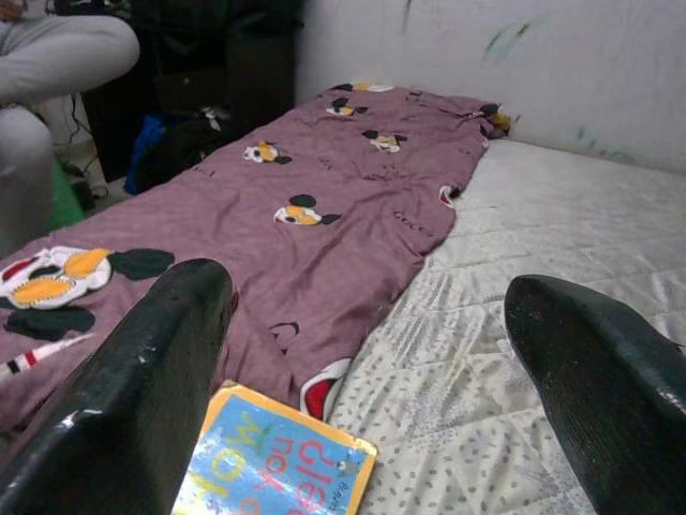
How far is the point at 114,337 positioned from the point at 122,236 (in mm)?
791

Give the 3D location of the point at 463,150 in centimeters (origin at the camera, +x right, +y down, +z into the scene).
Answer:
(33.0, -29.8, 119.9)

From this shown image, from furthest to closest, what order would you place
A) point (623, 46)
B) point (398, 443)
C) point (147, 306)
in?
1. point (623, 46)
2. point (398, 443)
3. point (147, 306)

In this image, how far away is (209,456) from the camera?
43.8 centimetres

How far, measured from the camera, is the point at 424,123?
1.299m

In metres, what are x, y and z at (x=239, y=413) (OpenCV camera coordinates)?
(-0.113, 0.168, 0.472)

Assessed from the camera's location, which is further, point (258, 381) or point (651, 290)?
point (651, 290)

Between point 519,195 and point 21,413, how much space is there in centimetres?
99.3

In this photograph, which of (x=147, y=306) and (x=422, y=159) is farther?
(x=422, y=159)

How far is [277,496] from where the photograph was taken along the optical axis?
413 millimetres

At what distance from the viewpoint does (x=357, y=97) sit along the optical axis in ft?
4.595

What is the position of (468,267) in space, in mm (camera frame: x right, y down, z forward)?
(222, 16, 773)

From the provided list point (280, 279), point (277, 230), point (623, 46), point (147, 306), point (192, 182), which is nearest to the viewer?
point (147, 306)

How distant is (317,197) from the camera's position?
926 millimetres

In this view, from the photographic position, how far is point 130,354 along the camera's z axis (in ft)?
0.205

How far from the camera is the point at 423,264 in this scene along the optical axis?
775 mm

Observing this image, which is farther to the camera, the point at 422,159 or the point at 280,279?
the point at 422,159

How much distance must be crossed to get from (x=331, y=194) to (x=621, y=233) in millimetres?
617

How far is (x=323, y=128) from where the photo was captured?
1249mm

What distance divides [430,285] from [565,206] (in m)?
0.489

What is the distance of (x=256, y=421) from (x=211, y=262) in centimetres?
41.4

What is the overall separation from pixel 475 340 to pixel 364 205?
38.3cm

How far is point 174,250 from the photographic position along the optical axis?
74.1 centimetres
